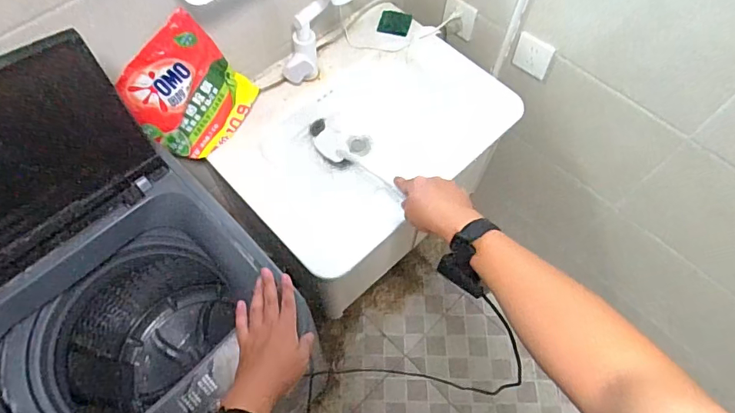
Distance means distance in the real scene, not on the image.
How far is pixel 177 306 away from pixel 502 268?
3.295 ft

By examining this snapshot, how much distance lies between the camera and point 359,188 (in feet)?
3.54

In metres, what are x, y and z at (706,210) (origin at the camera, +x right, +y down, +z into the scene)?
(0.754, 0.008, 1.029)

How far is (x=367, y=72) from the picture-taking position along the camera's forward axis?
3.570 ft

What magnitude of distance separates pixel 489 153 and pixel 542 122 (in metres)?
0.16

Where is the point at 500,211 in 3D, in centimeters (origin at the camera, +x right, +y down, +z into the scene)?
(42.5, 1.7, 147.7)

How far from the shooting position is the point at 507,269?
1.669 ft

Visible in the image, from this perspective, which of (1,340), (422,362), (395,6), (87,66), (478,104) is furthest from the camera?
(422,362)

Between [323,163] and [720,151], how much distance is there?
81.9cm

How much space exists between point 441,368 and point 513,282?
121.6 cm

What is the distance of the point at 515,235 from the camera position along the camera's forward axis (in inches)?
58.83

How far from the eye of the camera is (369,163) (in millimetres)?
1089

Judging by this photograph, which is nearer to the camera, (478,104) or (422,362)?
(478,104)

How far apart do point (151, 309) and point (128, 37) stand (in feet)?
2.38

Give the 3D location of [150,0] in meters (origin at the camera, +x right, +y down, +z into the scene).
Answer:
(-0.351, -0.333, 0.733)

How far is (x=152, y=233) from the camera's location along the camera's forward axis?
0.92 m

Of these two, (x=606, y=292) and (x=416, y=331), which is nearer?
(x=606, y=292)

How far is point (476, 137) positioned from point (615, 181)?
41.1 centimetres

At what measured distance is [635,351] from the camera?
40.7 centimetres

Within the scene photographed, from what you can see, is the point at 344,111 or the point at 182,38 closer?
the point at 182,38

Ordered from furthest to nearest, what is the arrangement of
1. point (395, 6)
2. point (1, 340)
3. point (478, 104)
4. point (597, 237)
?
point (597, 237) > point (395, 6) > point (478, 104) > point (1, 340)

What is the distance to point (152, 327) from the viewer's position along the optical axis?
1190mm

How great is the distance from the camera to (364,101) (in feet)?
3.56
